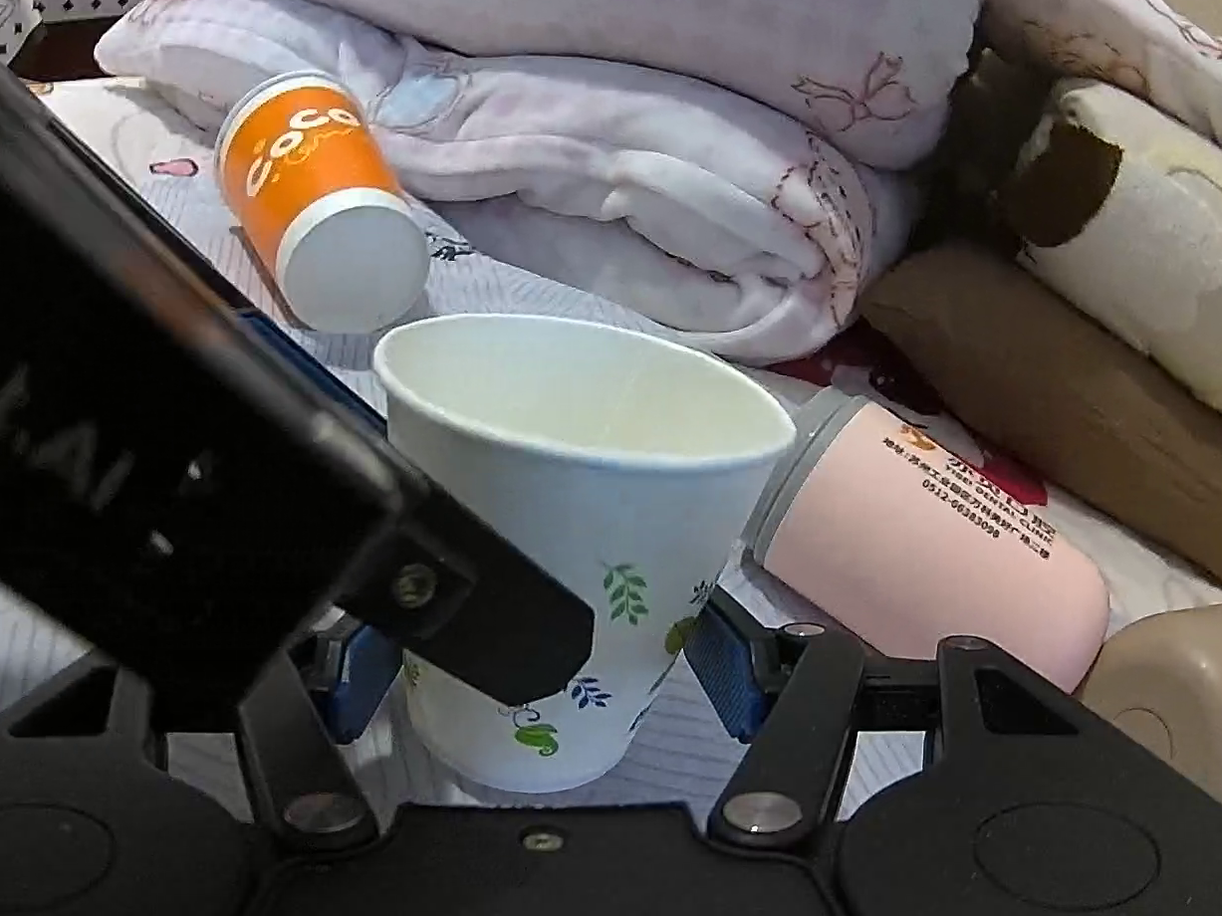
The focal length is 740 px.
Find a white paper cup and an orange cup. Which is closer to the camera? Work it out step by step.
White paper cup: pixel (652, 470), depth ≈ 8.7 cm
Orange cup: pixel (310, 187), depth ≈ 26.8 cm
Comparison: 8.7 < 26.8
Closer to the camera: white paper cup
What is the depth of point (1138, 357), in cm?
35.2
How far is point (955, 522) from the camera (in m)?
0.178
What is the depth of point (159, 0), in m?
0.490
